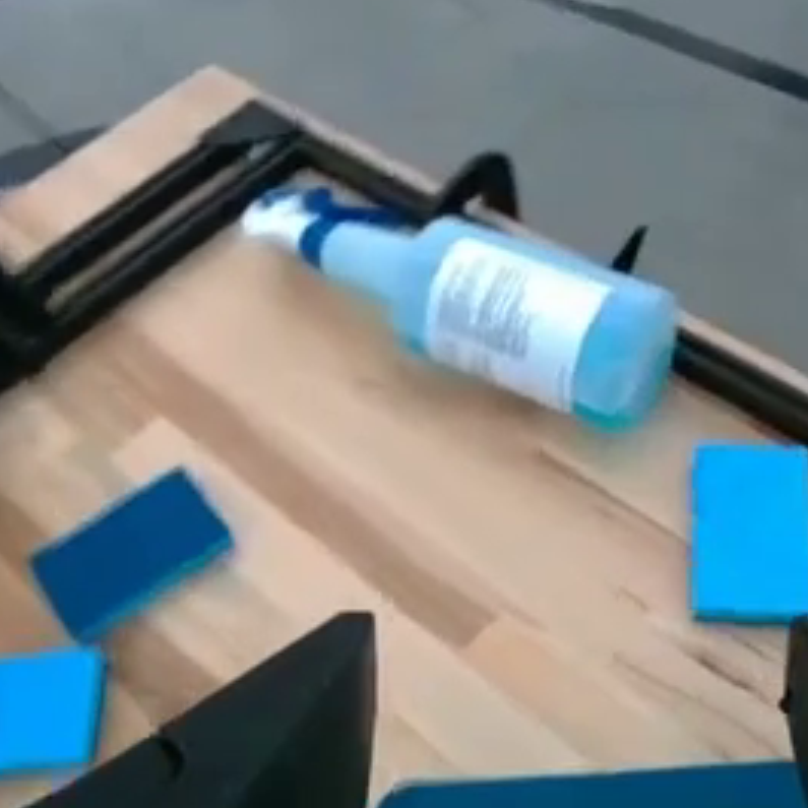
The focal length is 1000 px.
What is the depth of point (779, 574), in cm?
52.0
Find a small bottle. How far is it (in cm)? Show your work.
Position in the image: (513, 312)
Edge pixels: (432, 357), (482, 226)
Apparent size = sqrt((482 - 432)^2 + (357 - 226)^2) = 140 px
Real size ≈ 8.2 cm
Depth = focal length * real size / apparent size = 1000 * 8.2 / 140 = 58.6 cm
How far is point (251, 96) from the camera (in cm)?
82.1
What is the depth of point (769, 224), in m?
1.945
